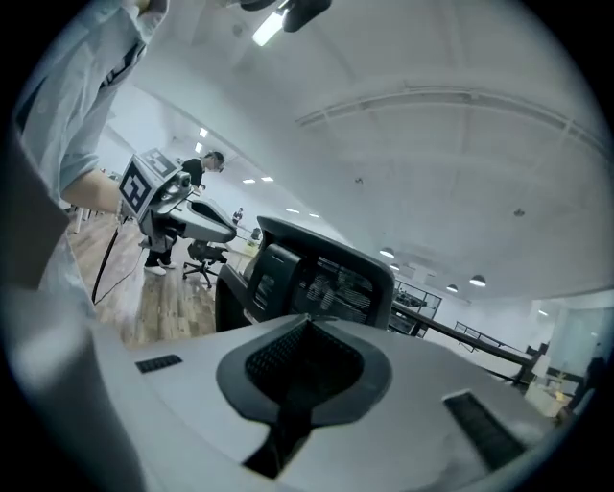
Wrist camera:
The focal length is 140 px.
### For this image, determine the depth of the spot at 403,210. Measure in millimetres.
3380 millimetres

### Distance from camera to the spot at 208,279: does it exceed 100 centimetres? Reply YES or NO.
YES

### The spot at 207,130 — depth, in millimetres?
1607 millimetres

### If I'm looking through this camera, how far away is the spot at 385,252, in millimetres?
4273 millimetres

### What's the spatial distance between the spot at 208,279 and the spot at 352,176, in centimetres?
365.1 centimetres

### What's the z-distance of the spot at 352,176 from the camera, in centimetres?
326.6 centimetres

